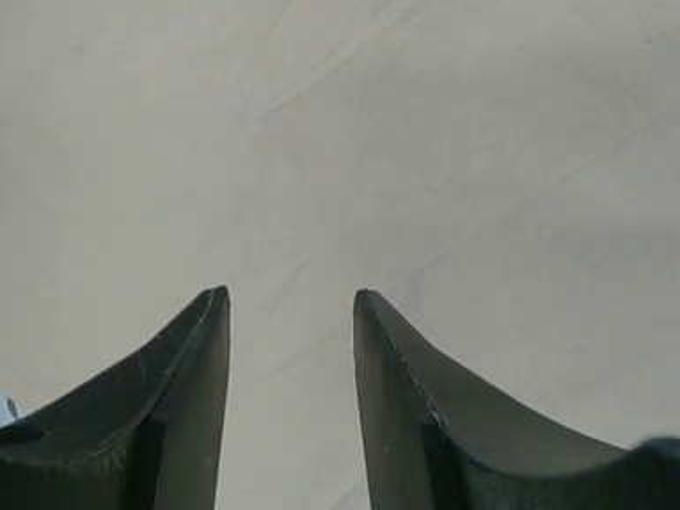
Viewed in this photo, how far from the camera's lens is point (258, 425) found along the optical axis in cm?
29.9

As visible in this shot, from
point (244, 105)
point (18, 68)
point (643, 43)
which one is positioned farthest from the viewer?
point (18, 68)

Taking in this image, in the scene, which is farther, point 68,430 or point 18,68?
point 18,68

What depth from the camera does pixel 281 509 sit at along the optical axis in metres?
0.31

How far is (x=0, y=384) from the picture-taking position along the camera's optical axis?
1.114 ft

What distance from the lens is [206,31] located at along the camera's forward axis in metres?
0.25

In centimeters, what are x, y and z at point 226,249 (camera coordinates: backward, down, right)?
(-27.8, -0.2, -4.6)

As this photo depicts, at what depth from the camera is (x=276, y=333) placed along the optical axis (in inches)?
11.12

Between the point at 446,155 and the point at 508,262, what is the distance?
1.68 inches

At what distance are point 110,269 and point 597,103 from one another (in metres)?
0.20

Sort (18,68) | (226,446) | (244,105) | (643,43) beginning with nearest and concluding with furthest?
1. (643,43)
2. (244,105)
3. (18,68)
4. (226,446)

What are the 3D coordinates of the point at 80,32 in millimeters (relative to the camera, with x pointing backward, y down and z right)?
(-268, -88, -103)

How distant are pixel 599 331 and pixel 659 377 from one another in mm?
25

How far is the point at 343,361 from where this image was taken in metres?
0.28

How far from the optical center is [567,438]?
7.7 centimetres

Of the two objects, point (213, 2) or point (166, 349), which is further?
point (213, 2)

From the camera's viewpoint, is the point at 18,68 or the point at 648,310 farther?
the point at 18,68

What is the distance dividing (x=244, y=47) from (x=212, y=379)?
0.17 metres

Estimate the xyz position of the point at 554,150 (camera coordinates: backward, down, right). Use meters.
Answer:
(-0.230, -0.034, 0.069)

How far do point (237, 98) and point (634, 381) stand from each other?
172 mm

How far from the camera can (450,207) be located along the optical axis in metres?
0.25

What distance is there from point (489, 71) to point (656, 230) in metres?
0.07

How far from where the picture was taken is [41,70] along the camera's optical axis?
0.913 ft
